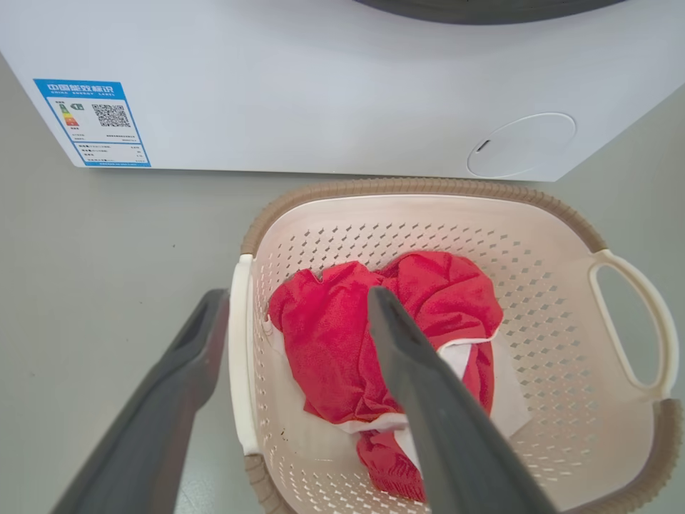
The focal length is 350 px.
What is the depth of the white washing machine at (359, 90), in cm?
30.6
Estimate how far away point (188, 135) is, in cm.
34.2
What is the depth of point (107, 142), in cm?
34.7
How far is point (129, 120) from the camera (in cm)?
32.0
